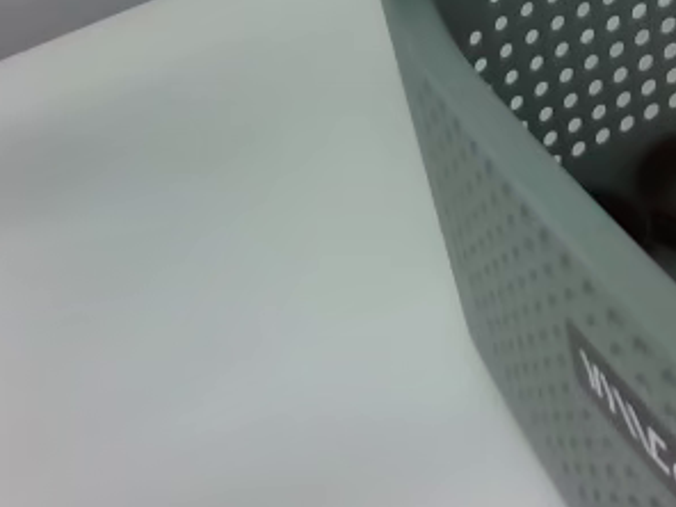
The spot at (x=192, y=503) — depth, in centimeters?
44.3 cm

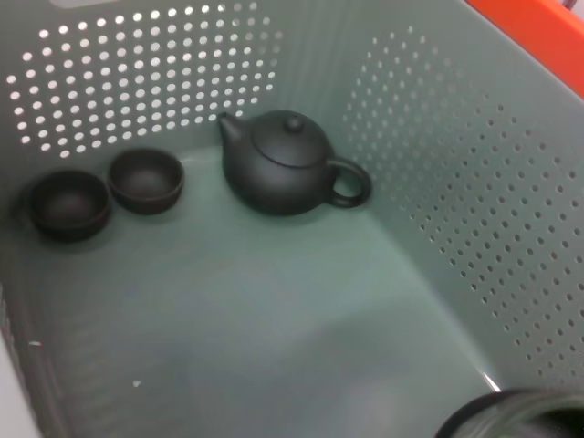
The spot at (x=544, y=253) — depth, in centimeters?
30.1 cm

